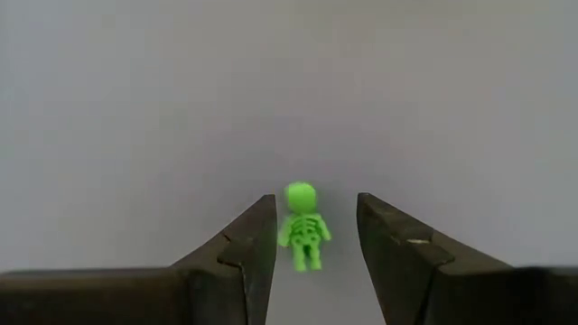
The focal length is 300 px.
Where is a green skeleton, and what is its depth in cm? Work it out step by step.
Position in the image: (302, 229)
Edges: (299, 271), (311, 185)
Apparent span = sqrt((311 - 299)^2 + (271 - 185)^2) = 87 px
Physical span: about 3.5 cm
Depth = focal length * physical span / apparent span = 300 * 3.5 / 87 = 12.1 cm
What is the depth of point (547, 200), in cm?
12.9
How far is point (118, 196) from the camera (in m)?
0.125
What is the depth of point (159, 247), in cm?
12.6
